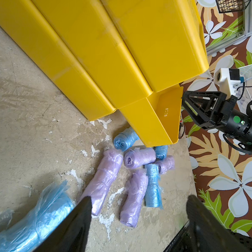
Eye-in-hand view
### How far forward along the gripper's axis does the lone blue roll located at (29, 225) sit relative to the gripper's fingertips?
approximately 28mm

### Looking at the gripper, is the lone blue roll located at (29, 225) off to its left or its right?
left

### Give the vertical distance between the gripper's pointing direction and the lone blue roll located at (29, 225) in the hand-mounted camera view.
down: 72mm

